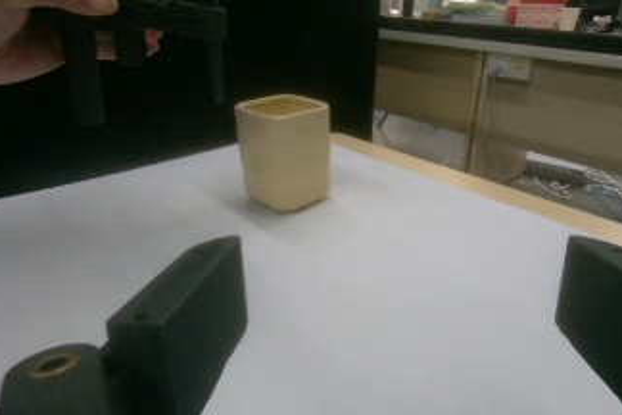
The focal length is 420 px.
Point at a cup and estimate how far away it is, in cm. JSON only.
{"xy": [285, 150], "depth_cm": 41.7}
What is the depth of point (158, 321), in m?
0.062
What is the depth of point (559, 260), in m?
0.394
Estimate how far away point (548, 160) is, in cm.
228.7
